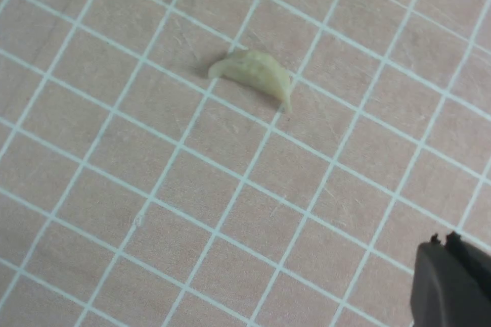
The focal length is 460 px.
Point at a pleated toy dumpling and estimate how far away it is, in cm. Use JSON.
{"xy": [249, 67], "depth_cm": 29.0}
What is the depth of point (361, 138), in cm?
31.7
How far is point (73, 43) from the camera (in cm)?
30.8
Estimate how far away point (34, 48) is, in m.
0.306
